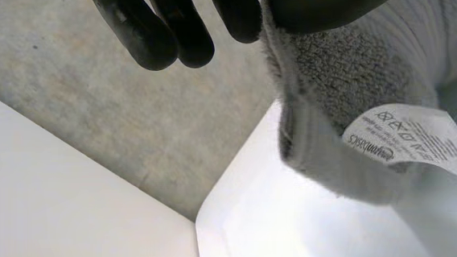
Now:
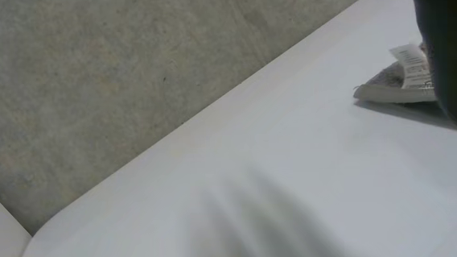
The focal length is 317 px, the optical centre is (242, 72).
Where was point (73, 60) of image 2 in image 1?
[171, 74]
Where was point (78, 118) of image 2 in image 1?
[192, 120]
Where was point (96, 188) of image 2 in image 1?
[227, 171]
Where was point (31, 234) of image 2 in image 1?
[193, 221]
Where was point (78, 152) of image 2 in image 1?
[202, 147]
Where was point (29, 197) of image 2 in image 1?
[179, 193]
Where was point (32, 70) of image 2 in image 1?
[144, 93]
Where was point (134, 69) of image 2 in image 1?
[221, 63]
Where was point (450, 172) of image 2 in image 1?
out of view
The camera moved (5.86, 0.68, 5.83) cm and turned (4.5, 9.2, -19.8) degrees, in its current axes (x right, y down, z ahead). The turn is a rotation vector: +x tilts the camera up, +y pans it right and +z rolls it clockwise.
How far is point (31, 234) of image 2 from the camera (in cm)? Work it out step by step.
In image 1: (193, 221)
Lens distortion: small
Corrected for the turn = (193, 221) rotated by (-4.5, -9.2, 19.8) degrees = (79, 224)
Parallax in x = 79 − 31 = 48 px
Pixels from centre = 79 − 242 = -163 px
Depth = (focal length × move right − pixels from centre × move ahead) / parallax = (317 × 5.86 − (-163) × 5.83) / 48 = (1857.62 − (-950.29)) / 48 = 2807.91 / 48 = 58.5 cm
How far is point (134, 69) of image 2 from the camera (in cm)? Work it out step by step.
In image 1: (221, 63)
Lens distortion: small
Corrected for the turn = (221, 63) rotated by (-4.5, -9.2, 19.8) degrees = (170, 72)
Parallax in x = 170 − 134 = 36 px
Pixels from centre = 170 − 242 = -72 px
Depth = (focal length × move right − pixels from centre × move ahead) / parallax = (317 × 5.86 − (-72) × 5.83) / 36 = (1857.62 − (-419.76)) / 36 = 2277.38 / 36 = 63.3 cm
